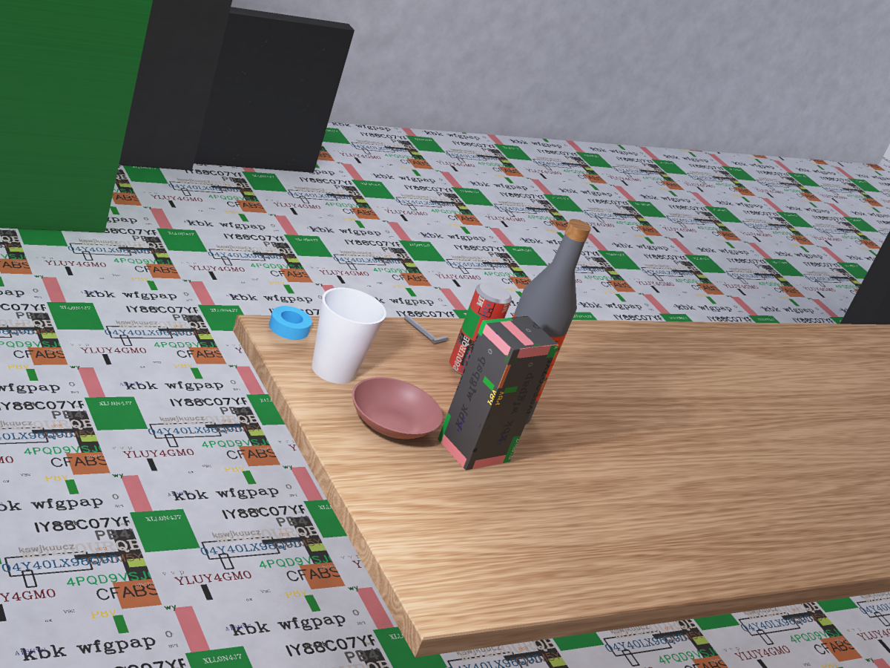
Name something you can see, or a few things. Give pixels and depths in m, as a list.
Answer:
- hex key (425, 332): 1.978 m
- cup (343, 335): 1.750 m

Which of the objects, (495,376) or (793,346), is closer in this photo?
(495,376)

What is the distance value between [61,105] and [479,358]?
2.117 m

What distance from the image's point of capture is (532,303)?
1.761 meters

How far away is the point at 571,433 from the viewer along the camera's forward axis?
187.7 centimetres

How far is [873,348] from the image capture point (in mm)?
2454

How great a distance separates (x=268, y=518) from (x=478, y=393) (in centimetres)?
131.2

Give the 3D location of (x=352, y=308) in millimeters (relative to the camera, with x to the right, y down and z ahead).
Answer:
(-126, -35, 1819)

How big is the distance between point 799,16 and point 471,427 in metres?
4.534

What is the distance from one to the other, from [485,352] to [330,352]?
22.7cm

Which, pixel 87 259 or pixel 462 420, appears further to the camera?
pixel 87 259

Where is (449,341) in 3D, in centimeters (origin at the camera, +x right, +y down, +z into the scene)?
(0.7, 1.2, 199.1)

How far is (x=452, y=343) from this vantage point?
78.30 inches

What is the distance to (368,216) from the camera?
430.9 centimetres

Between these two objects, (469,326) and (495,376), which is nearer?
(495,376)

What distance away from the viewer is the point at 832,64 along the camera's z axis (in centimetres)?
600.3

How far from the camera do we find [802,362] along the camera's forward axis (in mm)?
2309

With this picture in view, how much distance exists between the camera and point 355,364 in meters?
1.790
